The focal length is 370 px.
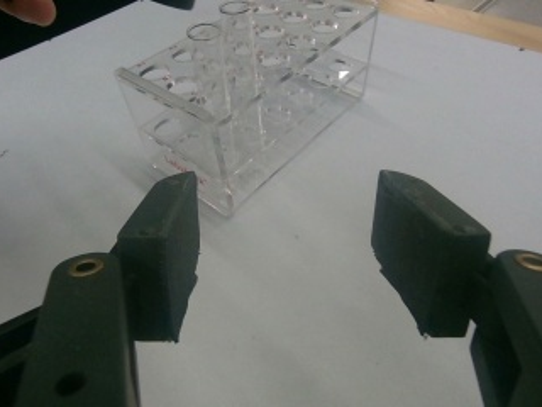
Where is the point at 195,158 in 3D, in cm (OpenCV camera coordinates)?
(-4.2, -2.5, 20.5)

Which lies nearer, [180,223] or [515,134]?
[180,223]

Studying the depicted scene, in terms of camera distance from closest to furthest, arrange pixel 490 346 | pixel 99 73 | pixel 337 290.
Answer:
pixel 490 346, pixel 337 290, pixel 99 73

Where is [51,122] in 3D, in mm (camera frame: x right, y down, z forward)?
(-180, -66, 295)

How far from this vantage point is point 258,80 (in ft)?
0.648

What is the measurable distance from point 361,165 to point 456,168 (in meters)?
0.060

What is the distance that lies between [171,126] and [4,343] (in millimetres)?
150

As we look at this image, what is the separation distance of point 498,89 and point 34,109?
38.5cm

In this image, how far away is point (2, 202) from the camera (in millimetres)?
241

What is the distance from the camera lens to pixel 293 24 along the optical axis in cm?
23.5

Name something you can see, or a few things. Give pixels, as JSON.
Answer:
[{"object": "clear rack", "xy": [258, 94]}]

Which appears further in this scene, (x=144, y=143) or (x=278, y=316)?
(x=144, y=143)

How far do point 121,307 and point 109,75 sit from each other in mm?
335

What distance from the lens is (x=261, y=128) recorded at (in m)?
0.213

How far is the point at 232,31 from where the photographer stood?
6.88 inches

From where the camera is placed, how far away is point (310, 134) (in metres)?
0.265

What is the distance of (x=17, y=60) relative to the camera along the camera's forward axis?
36.6cm

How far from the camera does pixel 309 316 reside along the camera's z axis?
183 mm
